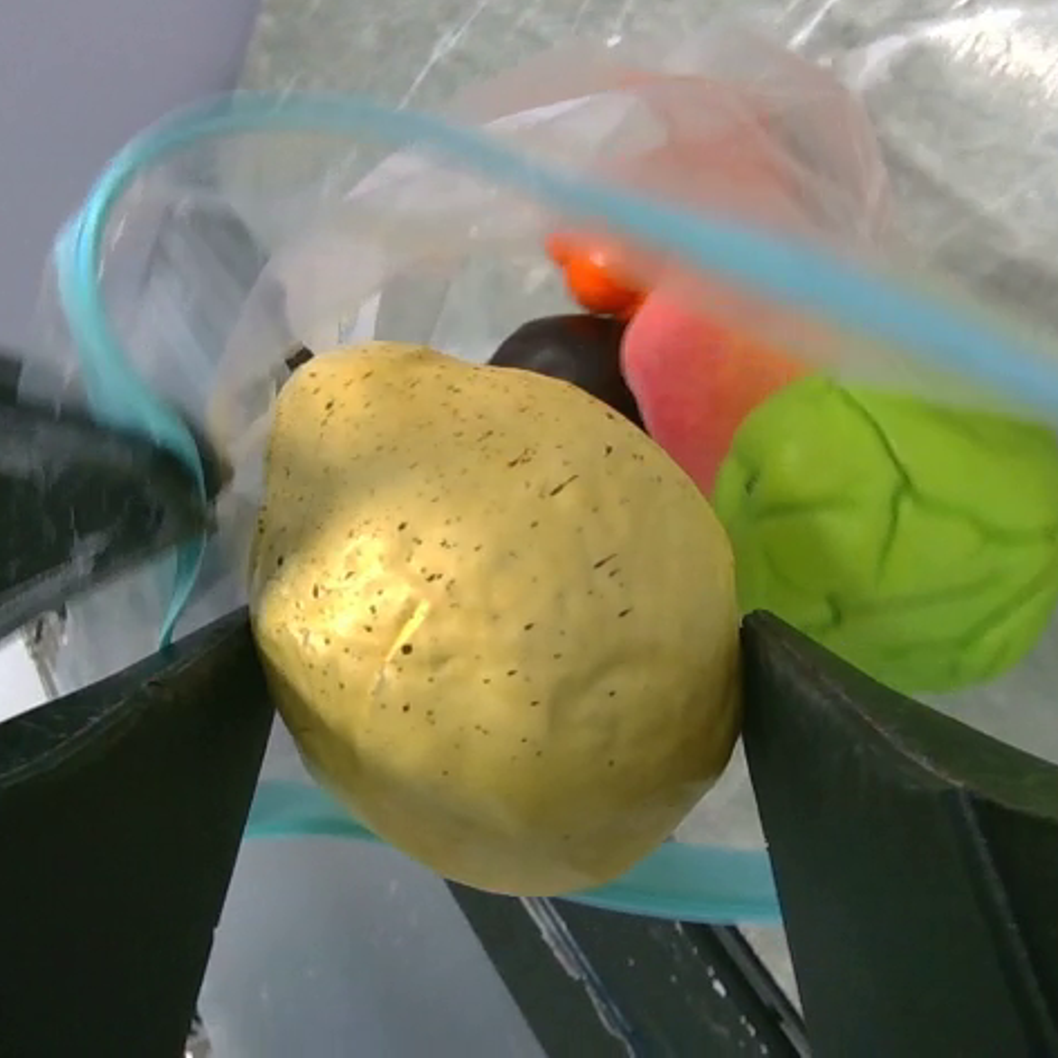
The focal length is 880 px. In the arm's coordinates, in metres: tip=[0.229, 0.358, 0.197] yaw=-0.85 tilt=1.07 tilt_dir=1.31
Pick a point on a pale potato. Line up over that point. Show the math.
Pale potato: at (451, 590)
Going straight down, the gripper lands at: (938, 551)
Gap right in the image ~ 0.025 m (as if seen from straight overhead; perspective puts the point's pixel left of the landing spot)
Gap up in the image ~ 0.012 m (as if seen from straight overhead; perspective puts the point's pixel below the landing spot)
Image right, in the arm's axes = (cos(yaw), sin(yaw)) = (cos(-0.85), sin(-0.85)) = (0.660, -0.751)
Image up, in the arm's axes = (-sin(yaw), cos(yaw)) = (0.751, 0.660)
Move = gap right * image right + gap up * image up = 0.025 * (0.660, -0.751) + 0.012 * (0.751, 0.660) = (0.026, -0.011) m
New position = tip + move = (0.229, 0.358) + (0.026, -0.011) = (0.255, 0.347) m
Length of the move = sqrt(0.026**2 + (-0.011)**2) = 0.028 m
Lined up to begin with (within 0.02 m)? 0.028 >= 0.02, so no
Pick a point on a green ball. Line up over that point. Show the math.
Green ball: at (899, 532)
Going straight down, the gripper lands at: (938, 551)
Gap right in the image ~ 0.034 m (as if seen from straight overhead; perspective puts the point's pixel left of the landing spot)
Gap up in the image ~ 0.014 m
Image right, in the arm's axes = (cos(yaw), sin(yaw)) = (cos(-0.85), sin(-0.85)) = (0.660, -0.751)
Image up, in the arm's axes = (-sin(yaw), cos(yaw)) = (0.751, 0.660)
Move = gap right * image right + gap up * image up = 0.034 * (0.660, -0.751) + 0.014 * (0.751, 0.660) = (0.033, -0.016) m
New position = tip + move = (0.229, 0.358) + (0.033, -0.016) = (0.262, 0.342) m
Length of the move = sqrt(0.033**2 + (-0.016)**2) = 0.037 m
Lined up to begin with (within 0.02 m)? 0.037 >= 0.02, so no
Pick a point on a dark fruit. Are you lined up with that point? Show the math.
Dark fruit: at (574, 353)
Going straight down, the gripper lands at: (938, 551)
Gap right in the image ~ -0.087 m
Gap up in the image ~ 0.063 m
Image right, in the arm's axes = (cos(yaw), sin(yaw)) = (cos(-0.85), sin(-0.85)) = (0.660, -0.751)
Image up, in the arm's axes = (-sin(yaw), cos(yaw)) = (0.751, 0.660)
Move = gap right * image right + gap up * image up = -0.087 * (0.660, -0.751) + 0.063 * (0.751, 0.660) = (-0.010, 0.107) m
New position = tip + move = (0.229, 0.358) + (-0.010, 0.107) = (0.219, 0.465) m
Length of the move = sqrt((-0.010)**2 + 0.107**2) = 0.107 m
Lined up (within 0.02 m)? 0.107 >= 0.02, so no
